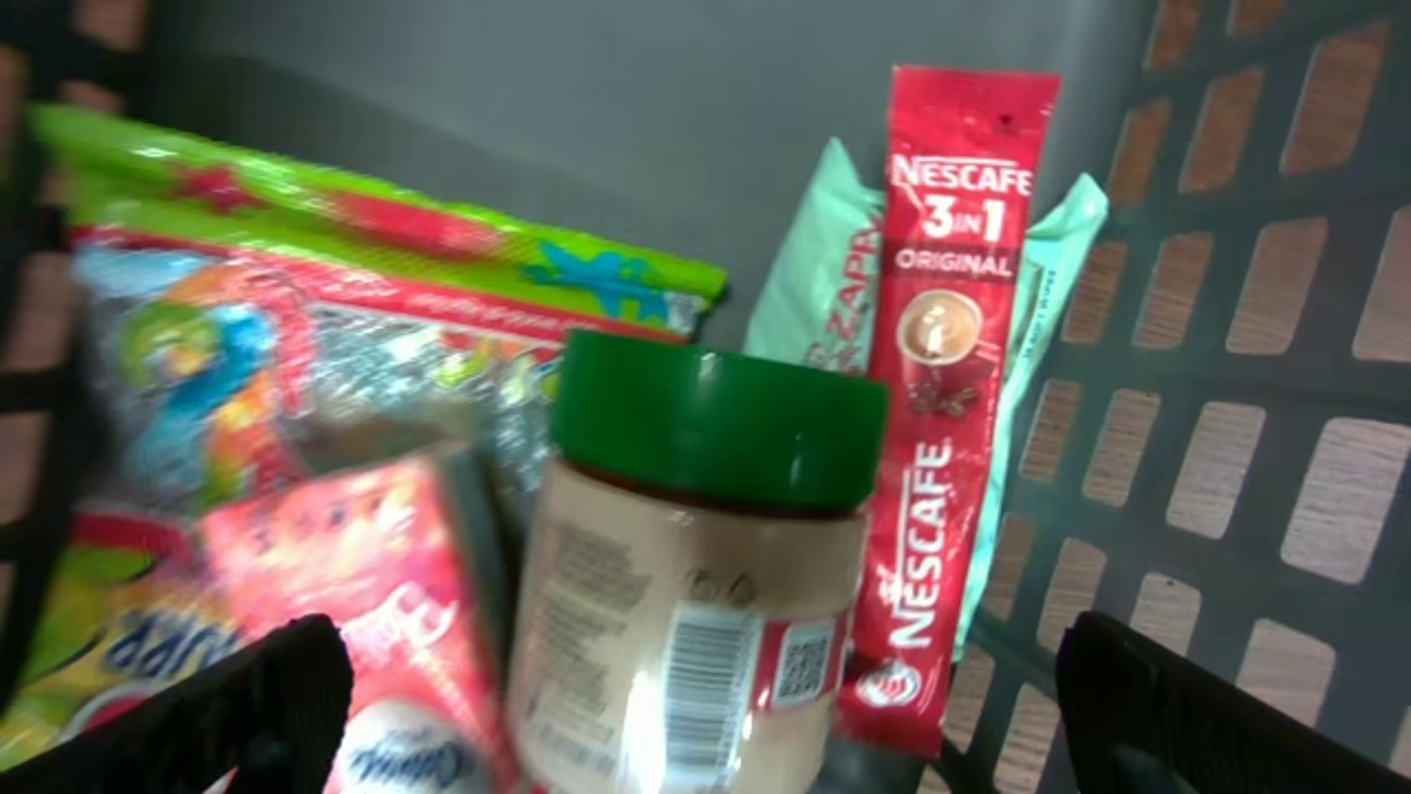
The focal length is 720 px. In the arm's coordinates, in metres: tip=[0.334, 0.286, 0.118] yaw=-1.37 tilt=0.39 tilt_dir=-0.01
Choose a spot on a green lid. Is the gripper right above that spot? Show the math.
Green lid: pixel (717, 426)
Where the gripper would land: (690, 592)
Offset right in the image ~ 0.004 m
Offset up in the image ~ 0.027 m
Image right, in the arm's axes = (cos(yaw), sin(yaw)) = (cos(-1.37), sin(-1.37)) = (0.199, -0.980)
Image up, in the arm's axes = (-sin(yaw), cos(yaw)) = (0.980, 0.199)
Move = offset right * image right + offset up * image up = 0.004 * (0.199, -0.980) + 0.027 * (0.980, 0.199) = (0.027, 0.001) m
Goal = tip + move = (0.334, 0.286) + (0.027, 0.001) = (0.361, 0.287) m
Length of the move = sqrt(0.027**2 + 0.001**2) = 0.027 m
Lined up (within 0.02 m)? 0.027 >= 0.02, so no
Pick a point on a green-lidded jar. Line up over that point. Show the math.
Green-lidded jar: pixel (697, 532)
Where the gripper would land: (690, 592)
Offset right in the image ~ 0.001 m
Offset up in the image ~ 0.010 m
Image right, in the arm's axes = (cos(yaw), sin(yaw)) = (cos(-1.37), sin(-1.37)) = (0.199, -0.980)
Image up, in the arm's axes = (-sin(yaw), cos(yaw)) = (0.980, 0.199)
Move = offset right * image right + offset up * image up = 0.001 * (0.199, -0.980) + 0.010 * (0.980, 0.199) = (0.010, 0.001) m
Goal = tip + move = (0.334, 0.286) + (0.010, 0.001) = (0.344, 0.287) m
Length of the move = sqrt(0.010**2 + 0.001**2) = 0.010 m
Lined up already (within 0.02 m)? 0.010 < 0.02, so yes
